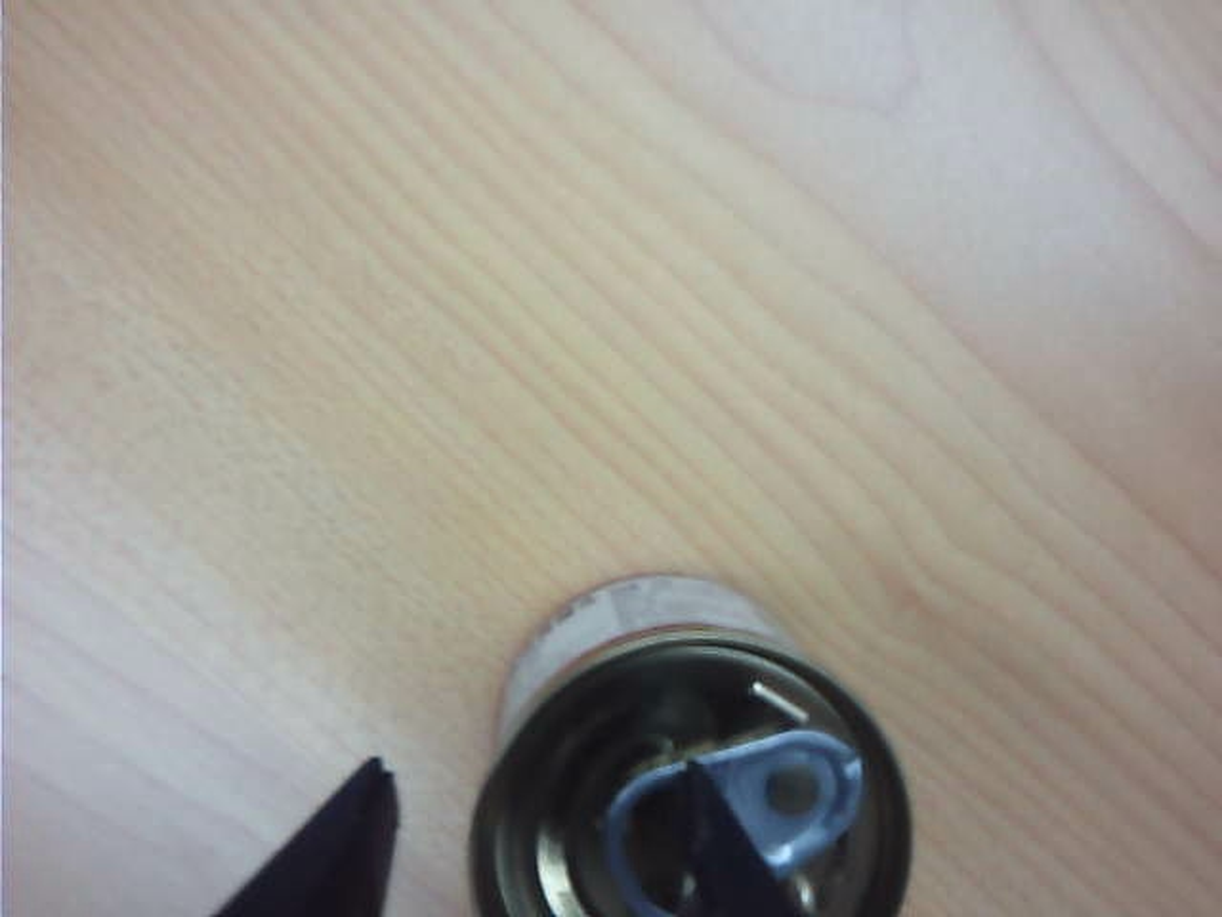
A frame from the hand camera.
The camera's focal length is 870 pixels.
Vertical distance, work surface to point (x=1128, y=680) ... 0.0 cm.
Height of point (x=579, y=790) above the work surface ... 3.3 cm.
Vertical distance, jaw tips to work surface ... 4.7 cm.
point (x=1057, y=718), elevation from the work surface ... 0.0 cm.
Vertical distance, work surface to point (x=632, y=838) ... 3.5 cm.
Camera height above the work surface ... 13.8 cm.
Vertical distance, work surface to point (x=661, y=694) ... 3.3 cm.
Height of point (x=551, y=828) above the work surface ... 3.3 cm.
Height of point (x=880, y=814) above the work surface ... 3.2 cm.
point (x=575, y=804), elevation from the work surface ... 3.3 cm.
